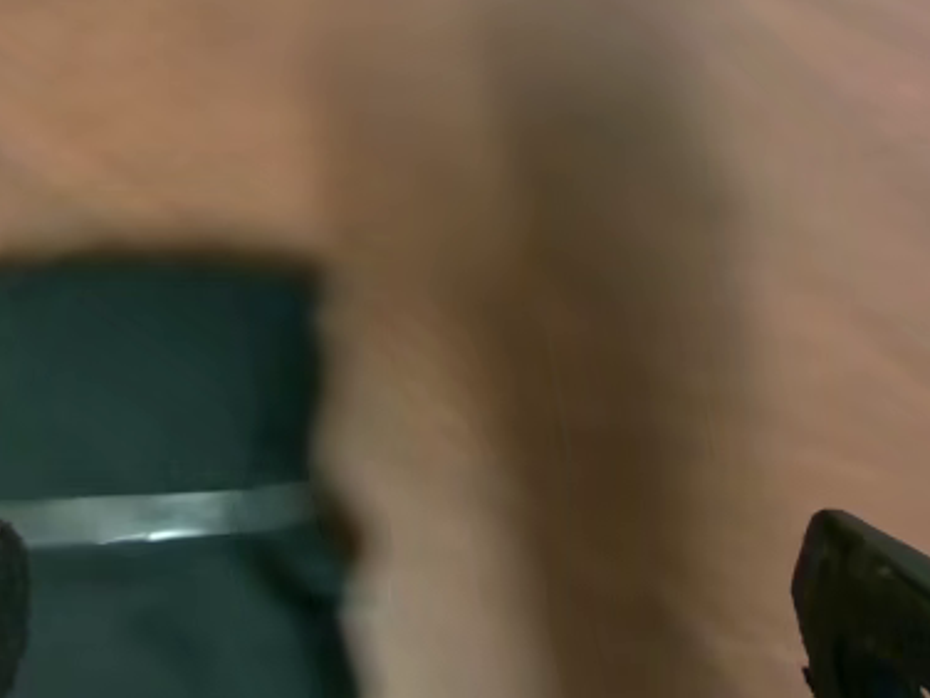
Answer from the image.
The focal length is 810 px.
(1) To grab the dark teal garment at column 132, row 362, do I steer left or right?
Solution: left
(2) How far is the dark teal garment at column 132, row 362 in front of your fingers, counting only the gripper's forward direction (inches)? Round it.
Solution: 6 in
